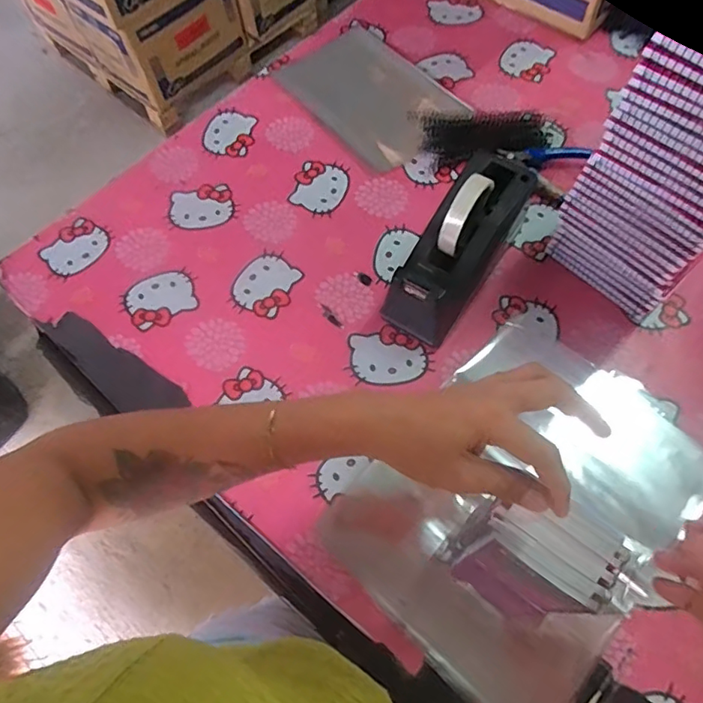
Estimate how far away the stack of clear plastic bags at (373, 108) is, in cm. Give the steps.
Opposite edges: (310, 52), (420, 153)
Physical size ~ 21.1 cm
Apparent size = sqrt((420 - 310)**2 + (153 - 52)**2) = 149 px
Focal length ~ 560 px
Depth = focal length * physical size / apparent size = 560 * 21.1 / 149 = 79.3 cm
